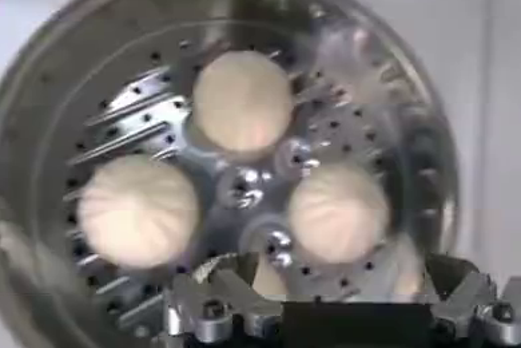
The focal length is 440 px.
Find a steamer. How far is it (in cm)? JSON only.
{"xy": [26, 125], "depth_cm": 27.9}
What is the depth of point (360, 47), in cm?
34.9
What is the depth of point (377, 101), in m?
0.37
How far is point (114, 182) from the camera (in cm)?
29.6
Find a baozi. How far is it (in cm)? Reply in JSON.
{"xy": [241, 101], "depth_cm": 32.5}
